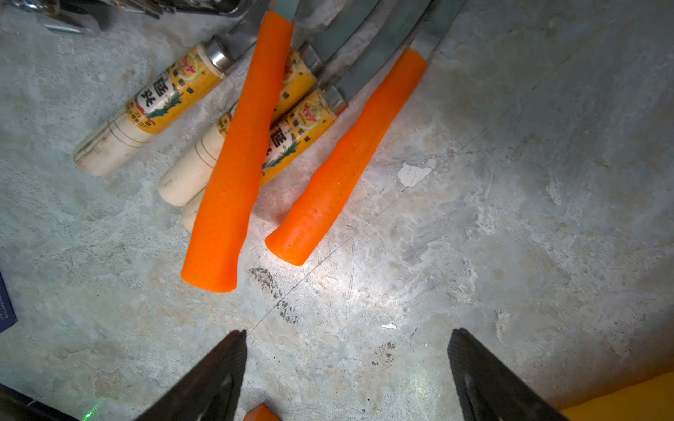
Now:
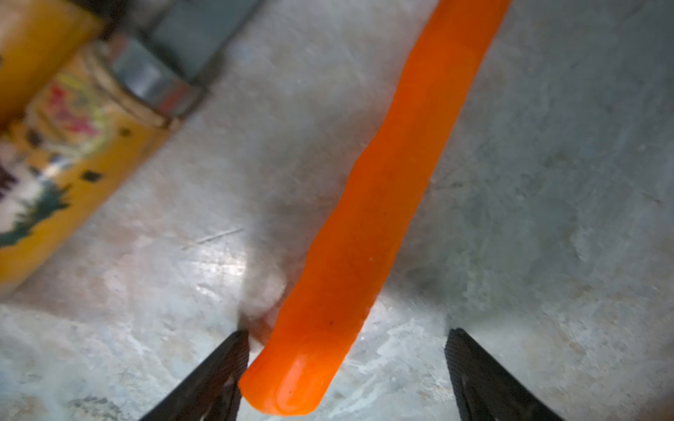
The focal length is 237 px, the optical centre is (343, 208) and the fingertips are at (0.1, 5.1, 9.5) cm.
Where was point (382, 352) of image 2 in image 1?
[423, 258]
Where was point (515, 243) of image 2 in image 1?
[508, 189]
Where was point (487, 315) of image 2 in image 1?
[492, 238]
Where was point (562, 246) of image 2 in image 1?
[541, 193]
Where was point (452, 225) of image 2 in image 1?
[467, 176]
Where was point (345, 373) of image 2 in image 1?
[399, 271]
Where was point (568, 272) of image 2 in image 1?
[547, 212]
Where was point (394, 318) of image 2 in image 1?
[431, 234]
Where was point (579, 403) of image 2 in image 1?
[572, 324]
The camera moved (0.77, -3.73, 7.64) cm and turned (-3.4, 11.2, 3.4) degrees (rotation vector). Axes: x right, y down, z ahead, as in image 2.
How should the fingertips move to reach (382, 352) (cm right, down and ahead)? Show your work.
Same point in image 1: (423, 258)
Lens distortion: small
Without the rotation = (423, 258) rotated by (3.4, -11.2, -3.4) degrees = (376, 238)
Shift in y = 238 - 352 = -114 px
Pixels from centre = 238 - 208 = 30 px
Depth = (focal length · move down - pixels from centre · move ahead) / shift = (237 · (-3.73) - 30 · 7.64) / (-114) = (-884.01 - 229.2) / (-114) = -1113.21 / (-114) = 9.8 cm
Right of the camera ≈ 1.6 cm
Down from the camera ≈ 5.6 cm
Offset = (right, down, depth) - fingertips = (1.6, 5.6, 9.8) - (0.1, 5.1, 9.5) = (1.5, 0.5, 0.3) cm
If I closed now, would that point be between the fingertips? yes
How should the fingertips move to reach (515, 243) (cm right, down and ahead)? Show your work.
Same point in image 1: (508, 189)
Lens distortion: small
Without the rotation = (508, 189) rotated by (3.4, -11.2, -3.4) degrees = (446, 170)
Shift in y = 170 - 243 = -73 px
Pixels from centre = 170 - 208 = -38 px
Depth = (focal length · move down - pixels from centre · move ahead) / shift = (237 · (-3.73) - (-38) · 7.64) / (-73) = (-884.01 - (-290.32)) / (-73) = -593.69 / (-73) = 8.1 cm
Right of the camera = (x - centre x) · depth / focal length = (515 - 343) · 8.1 / 237 = 5.9 cm
Down from the camera = (y - centre y) · depth / focal length = (243 - 208) · 8.1 / 237 = 1.2 cm
Offset = (right, down, depth) - fingertips = (5.9, 1.2, 8.1) - (0.1, 5.1, 9.5) = (5.8, -3.9, -1.4) cm
If I closed now, would that point be between the fingertips? no
